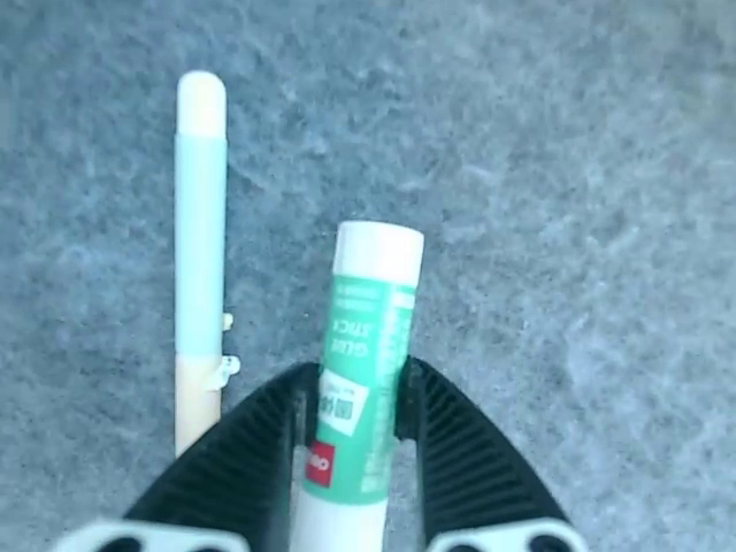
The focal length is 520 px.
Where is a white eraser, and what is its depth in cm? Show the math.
Pixel: (200, 91)
Edges: (201, 71), (201, 136)
Apparent size = 136 - 71 = 65 px
Actual size ~ 1.5 cm
Depth = focal length * actual size / apparent size = 520 * 1.5 / 65 = 12.0 cm
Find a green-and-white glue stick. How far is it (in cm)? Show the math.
Pixel: (343, 497)
Edges: (319, 384), (396, 395)
Apparent size = sqrt((396 - 319)**2 + (395 - 384)**2) = 78 px
Actual size ~ 1.8 cm
Depth = focal length * actual size / apparent size = 520 * 1.8 / 78 = 12.0 cm
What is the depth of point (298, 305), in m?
0.144
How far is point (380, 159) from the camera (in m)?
0.133
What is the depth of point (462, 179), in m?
0.133
